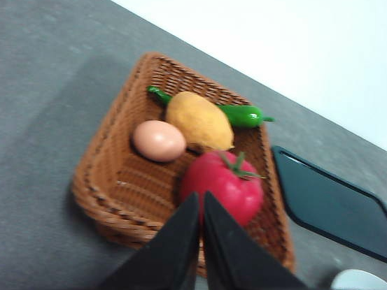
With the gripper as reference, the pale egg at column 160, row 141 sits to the left.
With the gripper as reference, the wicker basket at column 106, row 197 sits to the left.
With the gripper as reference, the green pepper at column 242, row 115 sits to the right.
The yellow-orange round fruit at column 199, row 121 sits 24.7cm from the gripper's fingertips.
